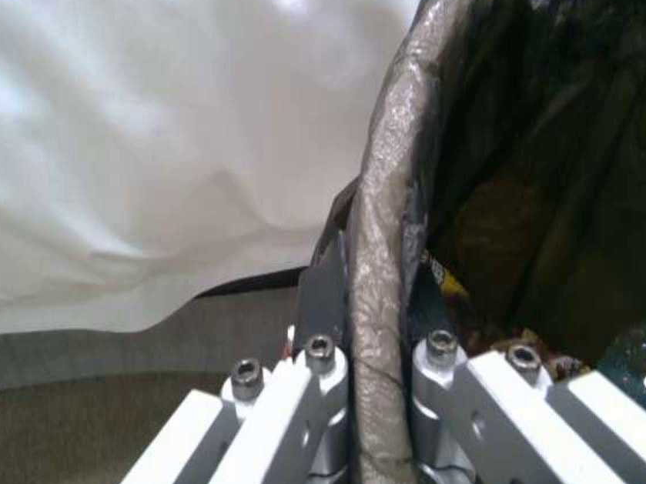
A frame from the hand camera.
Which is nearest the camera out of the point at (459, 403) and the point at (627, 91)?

point at (459, 403)

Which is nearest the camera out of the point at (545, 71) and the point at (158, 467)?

point at (158, 467)

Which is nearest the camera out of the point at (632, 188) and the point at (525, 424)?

point at (525, 424)

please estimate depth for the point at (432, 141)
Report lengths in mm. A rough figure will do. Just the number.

122

